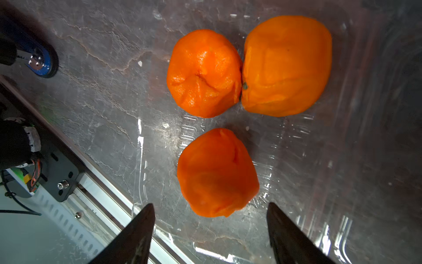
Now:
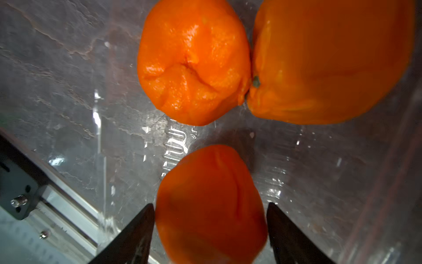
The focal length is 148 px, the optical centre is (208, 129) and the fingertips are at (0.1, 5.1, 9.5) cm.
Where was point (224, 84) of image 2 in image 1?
[223, 86]
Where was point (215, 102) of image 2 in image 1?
[217, 99]
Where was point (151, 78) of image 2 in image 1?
[176, 84]
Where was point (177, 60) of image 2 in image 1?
[193, 72]
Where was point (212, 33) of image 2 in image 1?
[215, 56]
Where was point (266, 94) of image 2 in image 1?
[250, 93]
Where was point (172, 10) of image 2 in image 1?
[191, 43]
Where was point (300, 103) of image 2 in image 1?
[271, 97]
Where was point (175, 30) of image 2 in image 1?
[192, 54]
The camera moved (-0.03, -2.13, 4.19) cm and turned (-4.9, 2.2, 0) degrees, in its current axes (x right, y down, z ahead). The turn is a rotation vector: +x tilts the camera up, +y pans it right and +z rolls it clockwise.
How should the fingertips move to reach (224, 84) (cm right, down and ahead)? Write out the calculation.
Same point in image 1: (223, 86)
Lens distortion: small, but non-square pixels can throw off triangulation
Depth by eye ≈ 8.4 cm
Right of the camera = (x − centre x) × depth / focal length = (224 − 208) × 8.4 / 148 = 0.9 cm
Down from the camera = (y − centre y) × depth / focal length = (84 − 129) × 8.4 / 148 = -2.6 cm
From the fingertips = (right, down, depth) − fingertips = (0.9, -2.6, 8.4) − (0.1, 5.1, 9.5) = (0.8, -7.7, -1.1) cm
Would closing now pinch that exact spot? no
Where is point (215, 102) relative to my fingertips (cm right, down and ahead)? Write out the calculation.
Same point in image 1: (217, 99)
Lens distortion: small
With the camera's turn undone = (217, 99) rotated by (4.9, -2.2, 0) degrees = (211, 86)
Parallax in y = 86 − 102 = -16 px
Pixels from centre = 86 − 129 = -43 px
Depth = (focal length × move down − pixels from centre × move ahead) / parallax = (148 × (-2.13) − (-43) × 4.19) / (-16) = (-315.24 − (-180.17)) / (-16) = -135.07 / (-16) = 8.4 cm
Right of the camera = (x − centre x) × depth / focal length = (215 − 208) × 8.4 / 148 = 0.4 cm
Down from the camera = (y − centre y) × depth / focal length = (102 − 129) × 8.4 / 148 = -1.5 cm
From the fingertips = (right, down, depth) − fingertips = (0.4, -1.5, 8.4) − (0.1, 5.1, 9.5) = (0.3, -6.6, -1.1) cm
Would closing now pinch that exact spot? no
